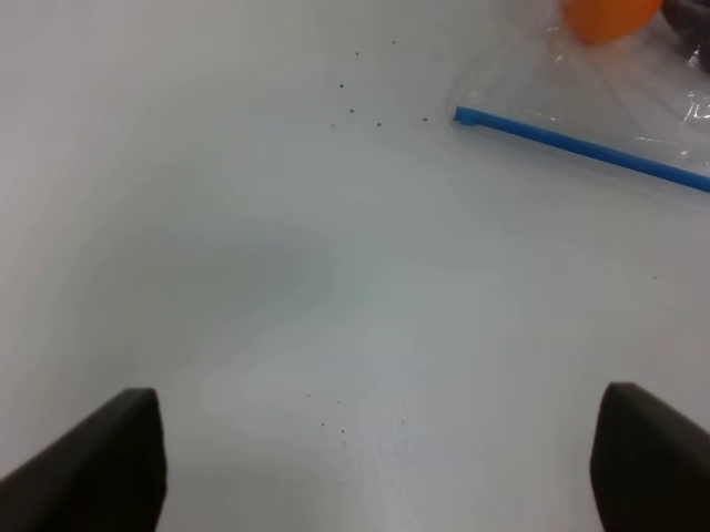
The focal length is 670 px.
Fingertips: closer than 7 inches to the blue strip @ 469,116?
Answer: No.
